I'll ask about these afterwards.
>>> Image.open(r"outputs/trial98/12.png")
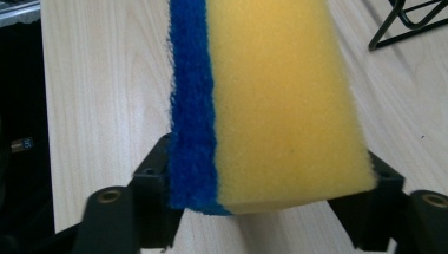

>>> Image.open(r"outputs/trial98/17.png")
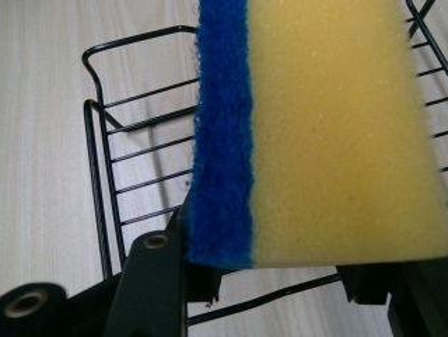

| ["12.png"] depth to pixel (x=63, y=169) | 16.2 cm |
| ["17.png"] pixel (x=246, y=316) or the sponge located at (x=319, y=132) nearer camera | The sponge located at (x=319, y=132) |
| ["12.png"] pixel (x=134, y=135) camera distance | 16.6 cm |
